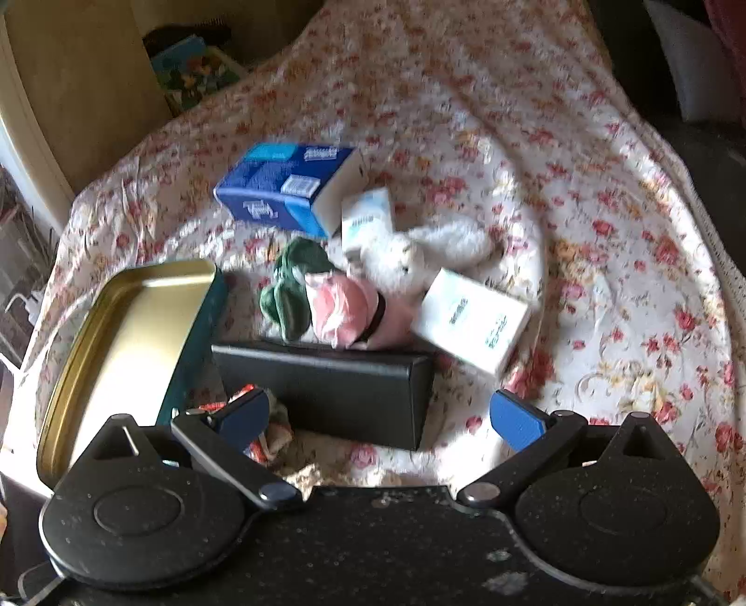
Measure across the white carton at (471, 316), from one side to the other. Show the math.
Physical span: about 5.5 cm
Edge pixels: (452, 357), (487, 286)
Span in the image = sqrt((487 - 452)^2 + (357 - 286)^2) = 79 px
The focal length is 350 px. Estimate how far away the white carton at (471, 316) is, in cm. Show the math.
Distance from the camera = focal length * physical span / span in the image = 350 * 5.5 / 79 = 24.4 cm
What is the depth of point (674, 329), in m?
0.21
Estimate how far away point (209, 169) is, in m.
0.45
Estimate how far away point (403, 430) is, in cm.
21.4
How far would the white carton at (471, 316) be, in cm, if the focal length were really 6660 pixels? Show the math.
Distance from the camera = focal length * physical span / span in the image = 6660 * 5.5 / 79 = 463.7 cm
